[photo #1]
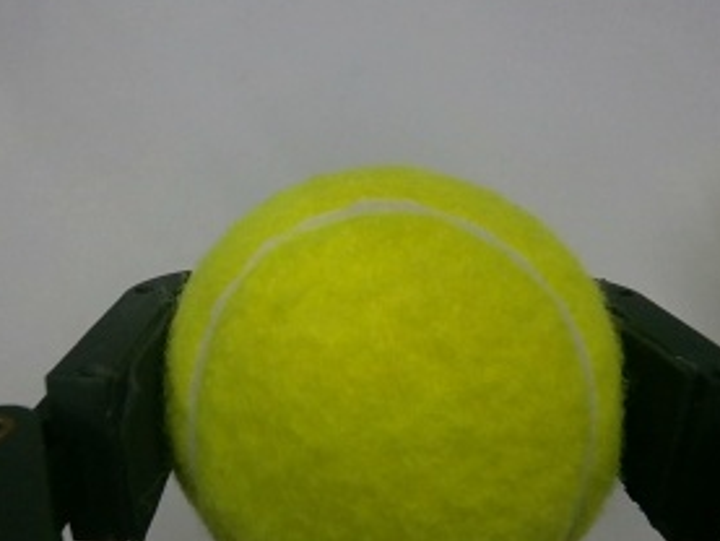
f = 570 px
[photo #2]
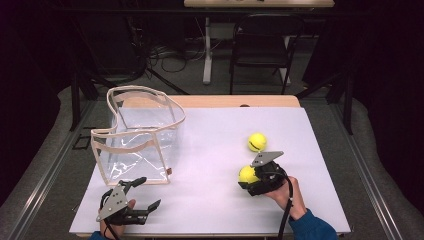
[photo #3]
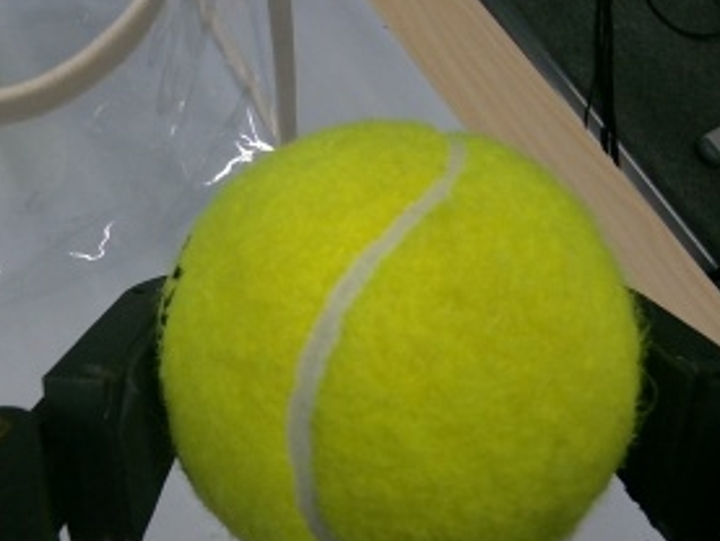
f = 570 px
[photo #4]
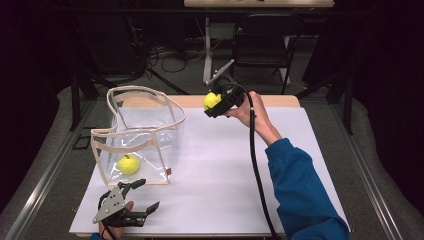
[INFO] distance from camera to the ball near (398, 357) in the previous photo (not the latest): 5.7 cm
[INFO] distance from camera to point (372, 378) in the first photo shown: 6.0 cm
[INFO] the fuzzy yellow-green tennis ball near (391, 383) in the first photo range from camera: 6.0 cm
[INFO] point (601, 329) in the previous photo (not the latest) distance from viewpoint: 6.5 cm
